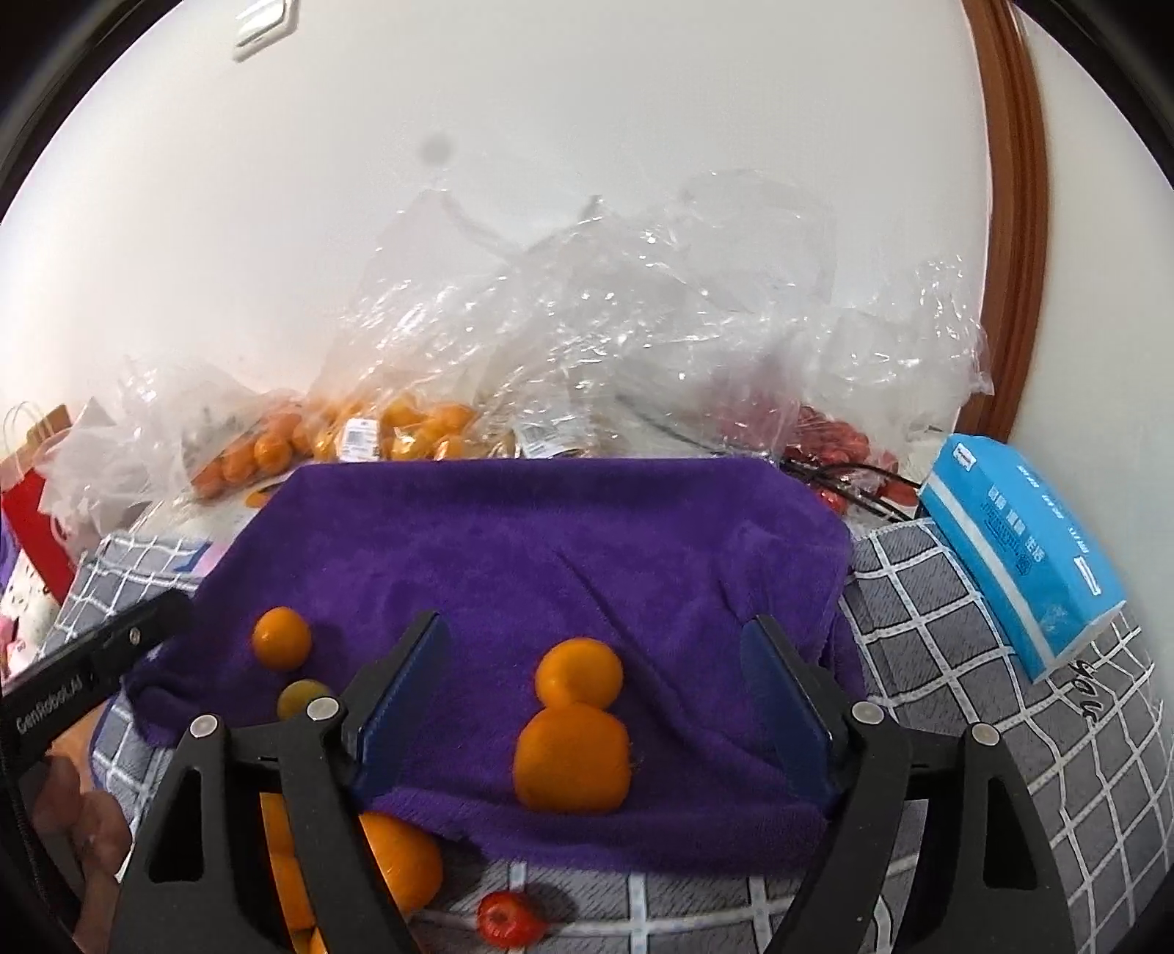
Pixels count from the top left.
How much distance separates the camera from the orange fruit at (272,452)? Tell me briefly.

Maybe 34.6 cm.

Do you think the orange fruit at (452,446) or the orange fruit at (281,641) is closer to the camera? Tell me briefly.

Closer: the orange fruit at (281,641)

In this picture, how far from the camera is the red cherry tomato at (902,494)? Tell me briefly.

Approximately 27.5 cm.

